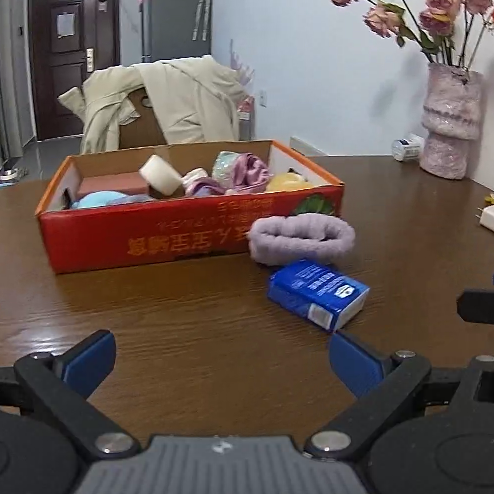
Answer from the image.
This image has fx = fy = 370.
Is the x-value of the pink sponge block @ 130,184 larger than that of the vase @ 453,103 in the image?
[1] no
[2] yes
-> [1] no
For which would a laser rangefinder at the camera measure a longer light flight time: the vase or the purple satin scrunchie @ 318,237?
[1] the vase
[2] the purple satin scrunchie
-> [1] the vase
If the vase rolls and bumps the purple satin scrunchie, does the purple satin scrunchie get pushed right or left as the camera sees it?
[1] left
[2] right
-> [1] left
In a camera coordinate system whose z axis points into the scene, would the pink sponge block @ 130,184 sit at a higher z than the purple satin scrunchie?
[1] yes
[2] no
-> [1] yes
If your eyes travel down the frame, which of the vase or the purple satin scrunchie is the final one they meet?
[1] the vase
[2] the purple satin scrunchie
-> [2] the purple satin scrunchie
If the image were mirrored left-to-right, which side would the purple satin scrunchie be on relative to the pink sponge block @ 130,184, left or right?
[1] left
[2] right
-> [1] left
